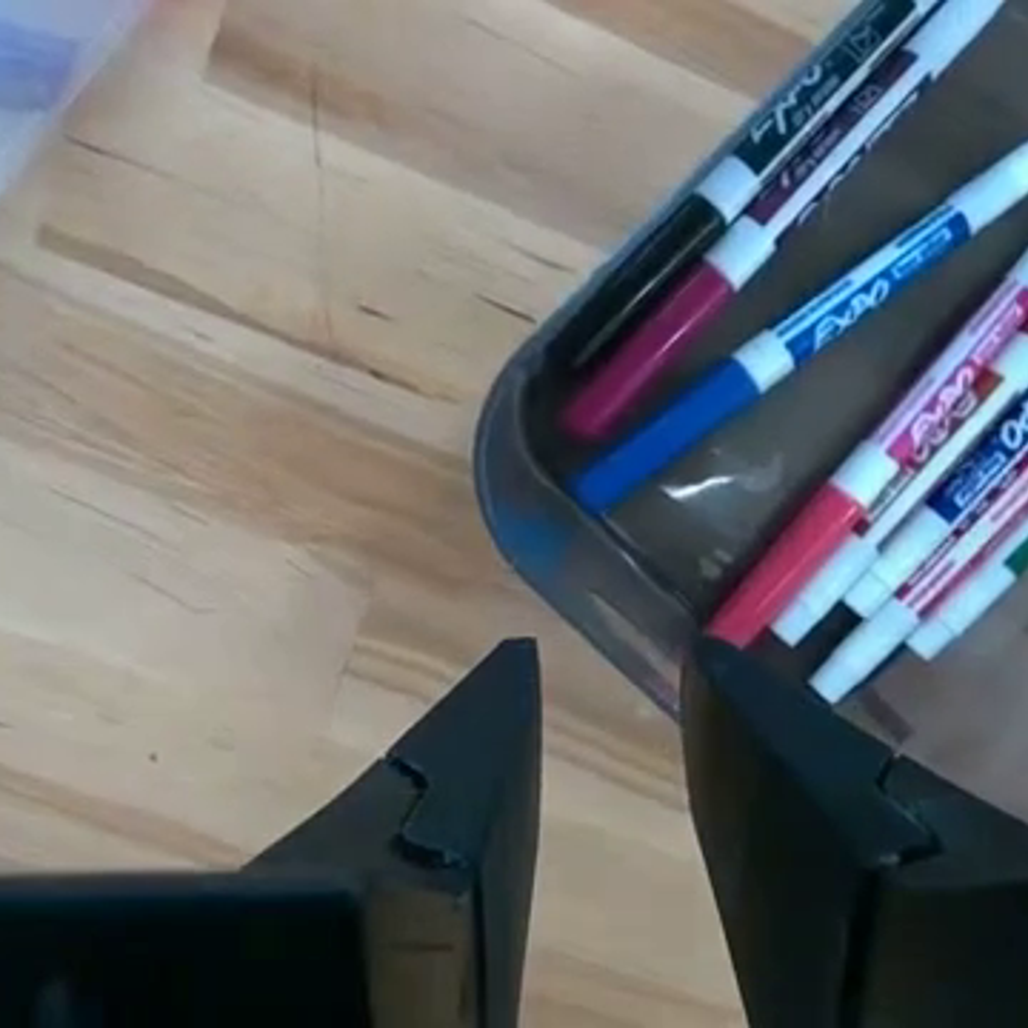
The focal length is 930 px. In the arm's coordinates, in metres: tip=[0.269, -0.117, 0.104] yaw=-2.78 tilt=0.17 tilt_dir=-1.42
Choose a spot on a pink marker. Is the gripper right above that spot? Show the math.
Pink marker: pixel (923, 58)
Where the gripper would land: (556, 503)
Offset right in the image ≈ 0.078 m
Offset up in the image ≈ 0.098 m
Image right, in the arm's axes = (cos(yaw), sin(yaw)) = (cos(-2.78), sin(-2.78)) = (-0.935, -0.354)
Image up, in the arm's axes = (-sin(yaw), cos(yaw)) = (0.354, -0.935)
Move = offset right * image right + offset up * image up = 0.078 * (-0.935, -0.354) + 0.098 * (0.354, -0.935) = (-0.038, -0.119) m
New position = tip + move = (0.269, -0.117) + (-0.038, -0.119) = (0.231, -0.236) m
Length of the move = sqrt((-0.038)^2 + (-0.119)^2) = 0.125 m
Lined up (within 0.02 m)? 0.125 >= 0.02, so no
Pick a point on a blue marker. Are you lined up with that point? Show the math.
Blue marker: pixel (783, 346)
Where the gripper would land: (556, 503)
Offset right in the image ≈ 0.050 m
Offset up in the image ≈ 0.037 m
Image right, in the arm's axes = (cos(yaw), sin(yaw)) = (cos(-2.78), sin(-2.78)) = (-0.935, -0.354)
Image up, in the arm's axes = (-sin(yaw), cos(yaw)) = (0.354, -0.935)
Move = offset right * image right + offset up * image up = 0.050 * (-0.935, -0.354) + 0.037 * (0.354, -0.935) = (-0.034, -0.052) m
New position = tip + move = (0.269, -0.117) + (-0.034, -0.052) = (0.235, -0.169) m
Length of the move = sqrt((-0.034)^2 + (-0.052)^2) = 0.062 m
Lined up (within 0.02 m)? 0.062 >= 0.02, so no
